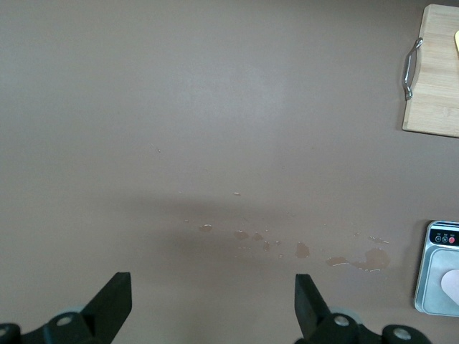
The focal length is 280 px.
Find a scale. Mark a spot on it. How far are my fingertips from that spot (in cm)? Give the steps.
Where the fingertips would meet: at (214, 280), depth ≈ 16.4 cm
Scale: at (437, 289), depth ≈ 57.0 cm
Ahead = object depth - fingertip depth = 57.0 - 16.4 = 40.6 cm
Right of the fingertips ≈ 43.7 cm
Down from the fingertips ≈ 17.5 cm
Total distance = √(ahead² + right² + down²) = √(40.6² + 43.7² + 17.5²) = 62.2 cm
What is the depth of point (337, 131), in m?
0.560
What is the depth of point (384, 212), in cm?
58.4
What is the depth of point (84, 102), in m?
0.539
